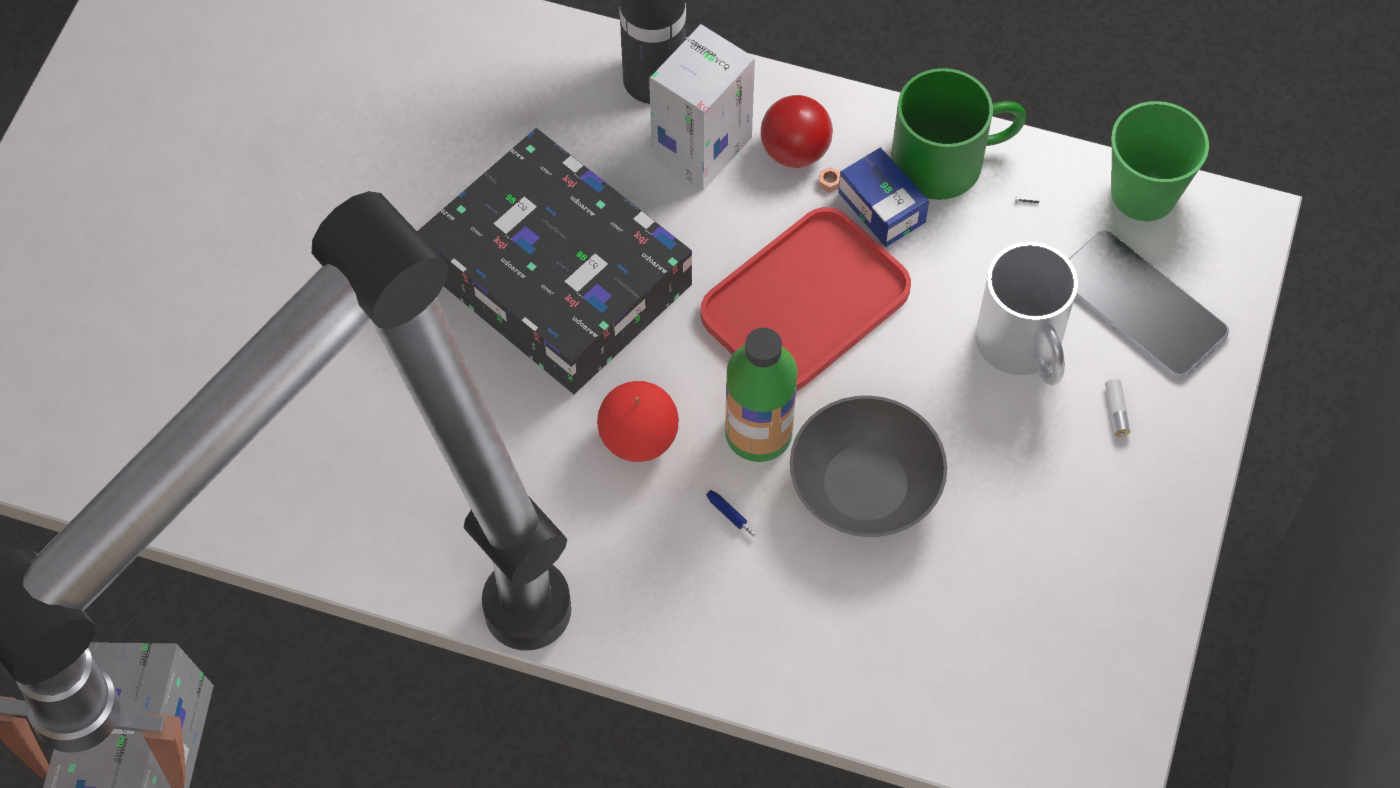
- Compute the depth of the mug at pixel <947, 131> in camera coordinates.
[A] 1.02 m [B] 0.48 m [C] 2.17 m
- [C] 2.17 m
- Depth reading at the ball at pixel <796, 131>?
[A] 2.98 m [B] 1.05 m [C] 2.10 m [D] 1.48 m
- [C] 2.10 m
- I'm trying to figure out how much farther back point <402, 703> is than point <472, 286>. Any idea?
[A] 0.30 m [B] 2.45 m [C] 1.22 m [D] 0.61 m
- [D] 0.61 m
